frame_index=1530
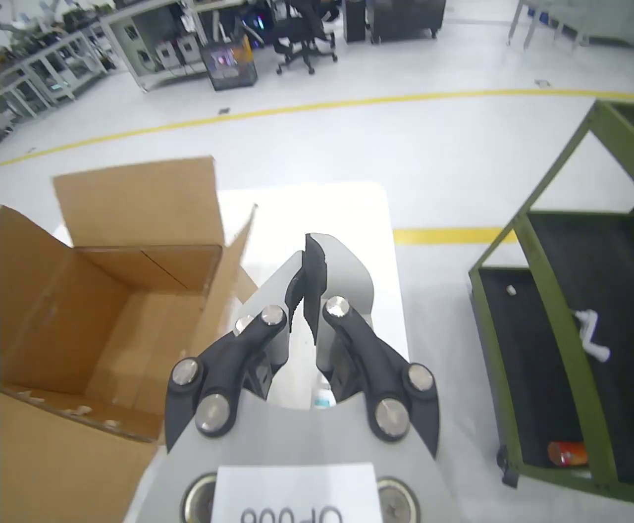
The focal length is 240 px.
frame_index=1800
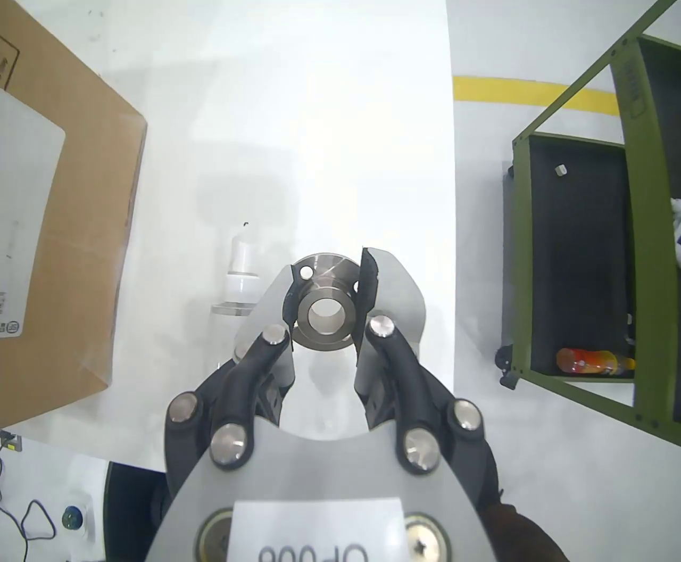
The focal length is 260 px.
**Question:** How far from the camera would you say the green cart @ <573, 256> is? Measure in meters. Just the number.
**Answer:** 0.67

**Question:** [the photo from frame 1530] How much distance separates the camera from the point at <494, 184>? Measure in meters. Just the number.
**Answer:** 1.33

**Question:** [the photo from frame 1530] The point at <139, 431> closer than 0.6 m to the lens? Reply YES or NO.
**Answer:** YES

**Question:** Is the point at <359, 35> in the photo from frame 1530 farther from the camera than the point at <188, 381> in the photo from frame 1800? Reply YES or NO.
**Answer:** YES

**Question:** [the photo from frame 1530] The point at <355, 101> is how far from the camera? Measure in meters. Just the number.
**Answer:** 2.05

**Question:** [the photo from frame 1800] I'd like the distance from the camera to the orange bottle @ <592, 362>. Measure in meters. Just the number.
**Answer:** 0.59

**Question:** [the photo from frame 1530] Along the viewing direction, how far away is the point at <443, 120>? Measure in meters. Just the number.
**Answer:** 1.74

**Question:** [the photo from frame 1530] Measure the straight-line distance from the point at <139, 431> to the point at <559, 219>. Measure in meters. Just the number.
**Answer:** 1.02

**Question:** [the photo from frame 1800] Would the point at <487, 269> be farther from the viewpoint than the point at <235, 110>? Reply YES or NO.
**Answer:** YES

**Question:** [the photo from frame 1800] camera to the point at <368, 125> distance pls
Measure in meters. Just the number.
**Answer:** 0.21

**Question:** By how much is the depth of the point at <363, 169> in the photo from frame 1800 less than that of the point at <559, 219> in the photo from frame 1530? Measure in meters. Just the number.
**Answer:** 0.42

